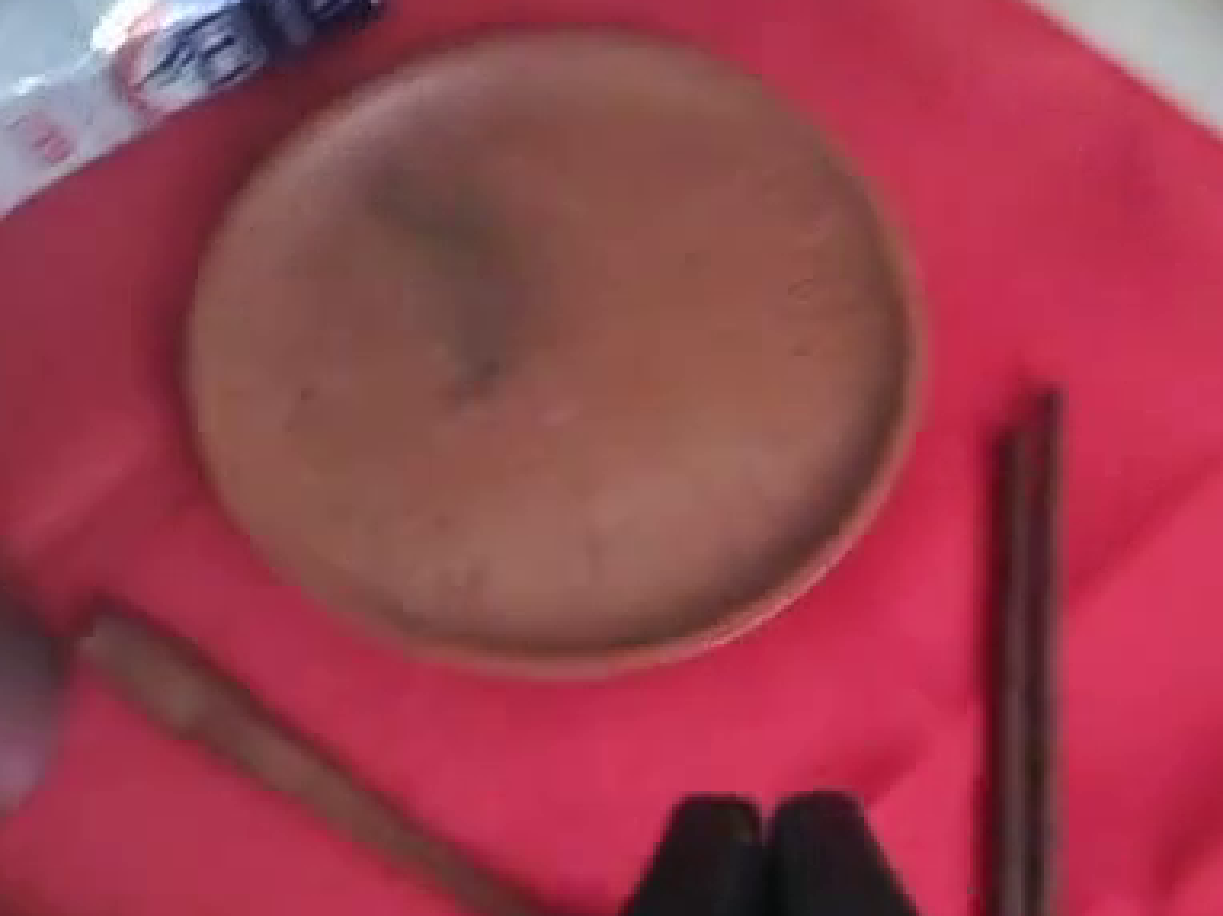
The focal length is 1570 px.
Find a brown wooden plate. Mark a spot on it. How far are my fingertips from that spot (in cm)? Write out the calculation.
Where the fingertips would meet: pixel (748, 892), depth ≈ 12.0 cm
Brown wooden plate: pixel (558, 344), depth ≈ 32.6 cm
Ahead = object depth − fingertip depth = 32.6 − 12.0 = 20.6 cm
Right of the fingertips ≈ -4.0 cm
Down from the fingertips ≈ -5.9 cm
Total distance = √(ahead² + right² + down²) = √(20.6² + (-4.0)² + (-5.9)²) = 21.8 cm
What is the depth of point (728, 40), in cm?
36.0
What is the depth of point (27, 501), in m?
0.322
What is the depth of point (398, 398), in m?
0.321
